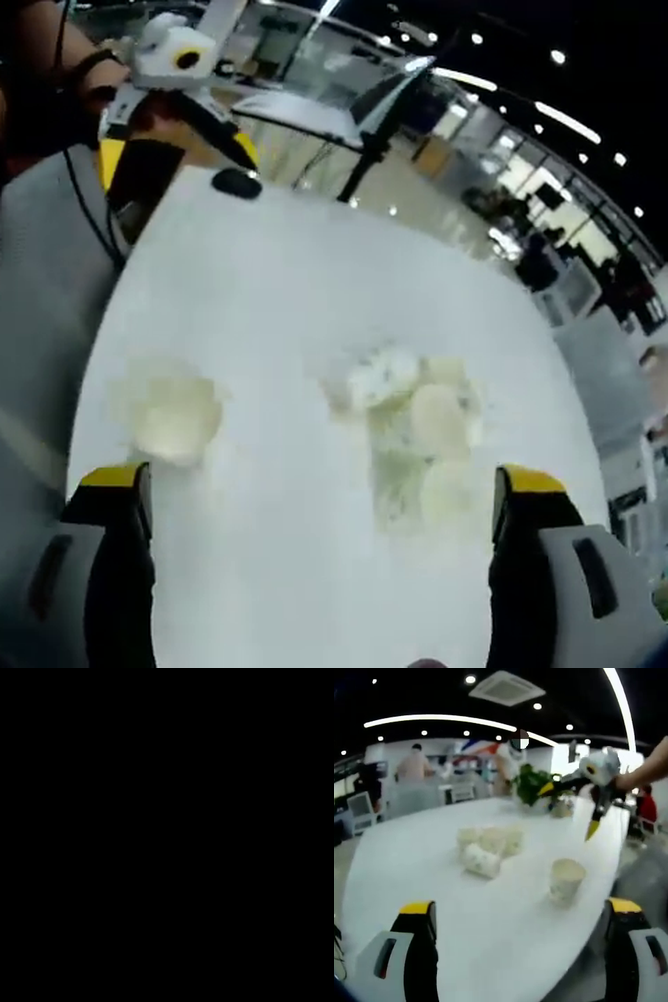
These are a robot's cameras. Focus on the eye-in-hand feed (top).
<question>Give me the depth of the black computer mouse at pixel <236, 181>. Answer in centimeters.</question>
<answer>47 cm</answer>
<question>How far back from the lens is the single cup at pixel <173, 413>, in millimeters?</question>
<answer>162 mm</answer>
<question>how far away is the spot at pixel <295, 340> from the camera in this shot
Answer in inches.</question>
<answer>14 in</answer>
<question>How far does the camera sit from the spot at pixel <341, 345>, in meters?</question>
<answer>0.38 m</answer>
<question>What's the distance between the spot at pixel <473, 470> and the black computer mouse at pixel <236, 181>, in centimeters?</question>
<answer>62 cm</answer>
